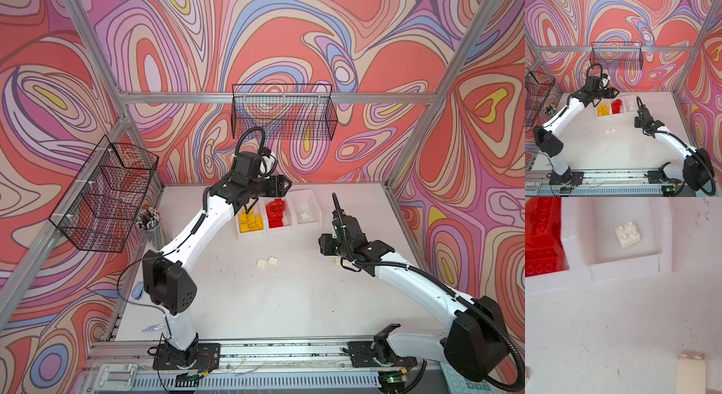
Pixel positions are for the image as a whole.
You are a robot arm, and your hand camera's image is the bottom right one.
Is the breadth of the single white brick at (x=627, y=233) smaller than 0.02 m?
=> no
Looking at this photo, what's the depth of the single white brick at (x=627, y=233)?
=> about 0.279 m
